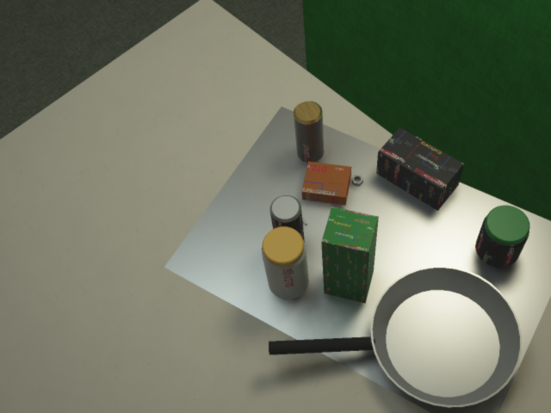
Operator: is the jar at column 285, row 262 more distant from the lens than the point at column 328, row 198
Robot: No
Operator: how about the pan at column 436, row 337, is it farther than 70 centimetres from the camera
Robot: Yes
Operator: How much extra distance from the camera does the point at column 509, row 107 have compared with the box at column 418, row 168 (cm)?
Robot: Along the depth axis, the point at column 509, row 107 lies beyond the box at column 418, row 168 by 30 centimetres.
